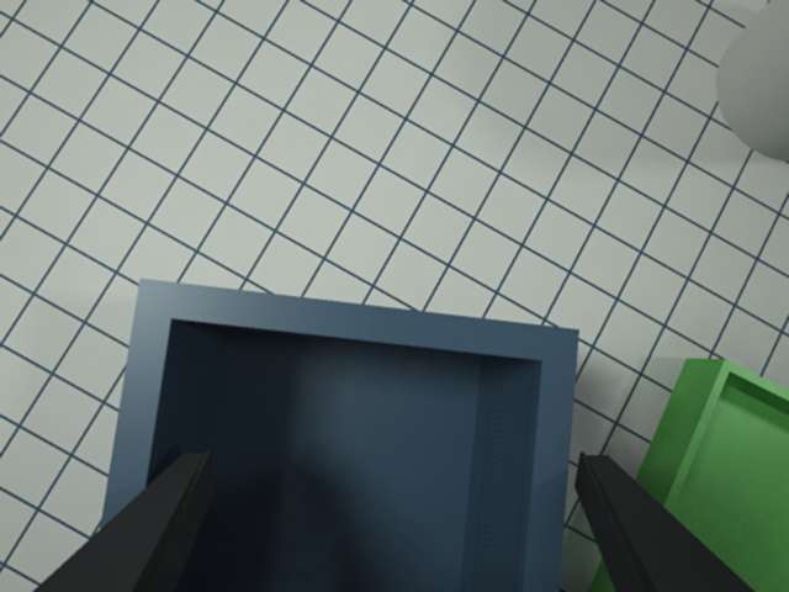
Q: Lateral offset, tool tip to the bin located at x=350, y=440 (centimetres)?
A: 1.3 cm left to line up with the bin located at x=350, y=440.
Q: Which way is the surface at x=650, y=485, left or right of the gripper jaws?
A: Easy: right.
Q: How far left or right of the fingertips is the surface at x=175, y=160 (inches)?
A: My estimate is 2.6 in left.
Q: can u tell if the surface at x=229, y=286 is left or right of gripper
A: I'm going with left.
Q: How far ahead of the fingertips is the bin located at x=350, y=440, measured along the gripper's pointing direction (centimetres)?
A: The bin located at x=350, y=440: 4.1 cm.
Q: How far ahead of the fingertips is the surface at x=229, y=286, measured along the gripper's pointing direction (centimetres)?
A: Still 6.4 cm.
